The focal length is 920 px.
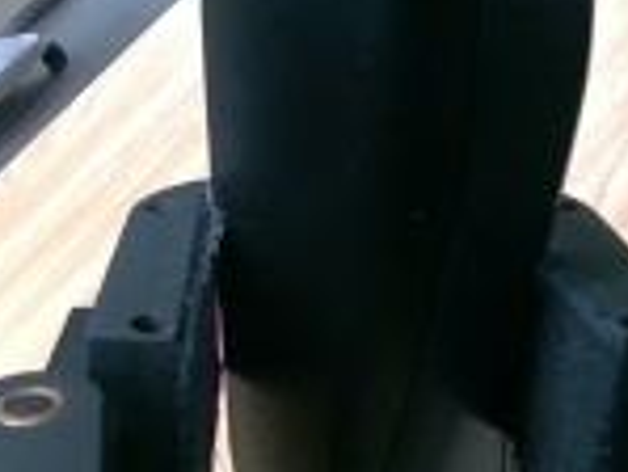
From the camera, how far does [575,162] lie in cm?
34.2

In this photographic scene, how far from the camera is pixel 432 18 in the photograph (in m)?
0.066

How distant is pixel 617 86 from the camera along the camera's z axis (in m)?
0.355

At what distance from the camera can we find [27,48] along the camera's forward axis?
6.310 ft

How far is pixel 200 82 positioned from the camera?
50.1 centimetres

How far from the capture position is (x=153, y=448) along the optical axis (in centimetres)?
7.3
